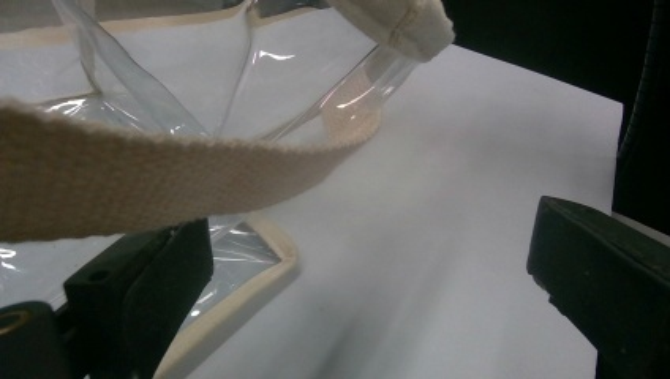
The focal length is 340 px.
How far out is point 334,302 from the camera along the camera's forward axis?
0.175m

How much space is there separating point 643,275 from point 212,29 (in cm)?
48.9

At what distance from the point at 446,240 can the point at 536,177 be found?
0.141 meters

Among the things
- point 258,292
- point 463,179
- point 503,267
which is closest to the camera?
point 258,292

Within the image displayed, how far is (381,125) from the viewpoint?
321 millimetres

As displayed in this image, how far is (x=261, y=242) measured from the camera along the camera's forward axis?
0.189 m

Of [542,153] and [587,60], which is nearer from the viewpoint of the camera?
[542,153]

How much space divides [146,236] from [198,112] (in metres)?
0.246

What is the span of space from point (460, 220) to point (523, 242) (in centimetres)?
4.5

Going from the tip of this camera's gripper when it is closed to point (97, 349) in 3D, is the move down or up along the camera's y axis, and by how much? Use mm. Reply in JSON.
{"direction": "down", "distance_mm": 20}

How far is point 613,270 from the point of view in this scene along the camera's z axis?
0.068 meters

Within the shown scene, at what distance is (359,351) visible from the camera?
15.8 cm

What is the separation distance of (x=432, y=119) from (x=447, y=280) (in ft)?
0.650

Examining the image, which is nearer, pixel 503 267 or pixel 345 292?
pixel 345 292

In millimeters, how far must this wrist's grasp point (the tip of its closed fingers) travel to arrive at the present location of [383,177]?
153

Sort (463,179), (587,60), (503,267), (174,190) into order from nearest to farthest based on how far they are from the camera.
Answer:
1. (174,190)
2. (503,267)
3. (463,179)
4. (587,60)

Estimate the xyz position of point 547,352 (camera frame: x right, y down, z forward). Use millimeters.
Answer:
(109, 84, 175)

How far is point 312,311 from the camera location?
6.65 inches

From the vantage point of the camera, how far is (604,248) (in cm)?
7.0

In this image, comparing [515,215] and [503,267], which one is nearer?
[503,267]

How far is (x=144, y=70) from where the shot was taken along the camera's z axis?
327 millimetres

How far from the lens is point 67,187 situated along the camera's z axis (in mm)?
44

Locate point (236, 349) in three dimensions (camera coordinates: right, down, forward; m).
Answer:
(-0.043, 0.070, 0.149)

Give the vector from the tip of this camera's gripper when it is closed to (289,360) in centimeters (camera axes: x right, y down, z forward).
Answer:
(-2.9, 6.7, 3.6)

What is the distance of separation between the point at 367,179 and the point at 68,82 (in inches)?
10.39

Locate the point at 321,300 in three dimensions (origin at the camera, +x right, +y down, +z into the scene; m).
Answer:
(-0.007, 0.056, 0.174)

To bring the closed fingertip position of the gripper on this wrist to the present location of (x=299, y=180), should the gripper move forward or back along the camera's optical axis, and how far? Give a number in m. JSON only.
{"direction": "back", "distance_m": 0.032}
